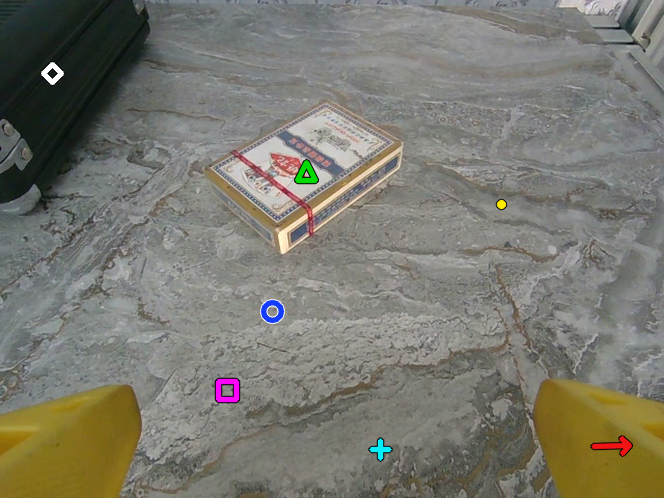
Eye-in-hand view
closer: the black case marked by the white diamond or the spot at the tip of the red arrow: The spot at the tip of the red arrow
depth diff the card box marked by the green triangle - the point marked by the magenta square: 5 centimetres
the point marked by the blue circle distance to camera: 17 centimetres
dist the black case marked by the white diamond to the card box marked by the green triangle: 14 centimetres
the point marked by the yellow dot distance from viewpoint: 21 centimetres
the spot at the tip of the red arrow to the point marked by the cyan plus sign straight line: 9 centimetres
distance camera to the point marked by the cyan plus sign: 14 centimetres
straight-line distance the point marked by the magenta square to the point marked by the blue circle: 4 centimetres
